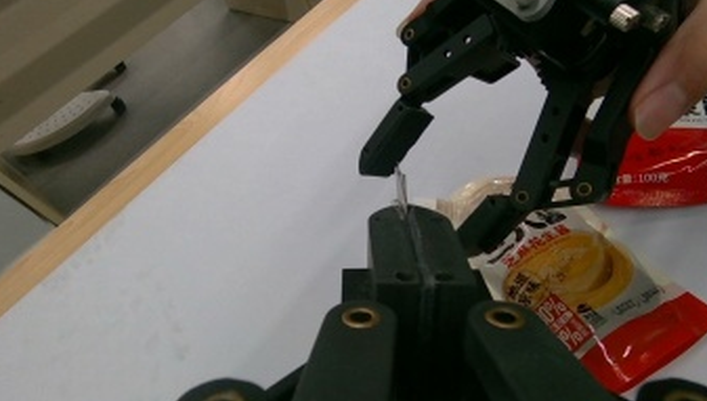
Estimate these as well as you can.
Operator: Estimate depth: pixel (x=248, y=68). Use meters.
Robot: I'd estimate 0.578 m.
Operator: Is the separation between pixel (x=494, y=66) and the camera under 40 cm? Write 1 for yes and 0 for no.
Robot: 1
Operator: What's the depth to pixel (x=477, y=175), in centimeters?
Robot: The depth is 34.1 cm.
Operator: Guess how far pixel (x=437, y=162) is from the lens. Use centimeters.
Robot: It's roughly 36.1 cm from the lens.
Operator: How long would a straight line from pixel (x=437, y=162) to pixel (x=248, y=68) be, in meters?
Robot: They're about 0.324 m apart.
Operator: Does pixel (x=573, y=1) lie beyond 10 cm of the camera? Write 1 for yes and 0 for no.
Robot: 1
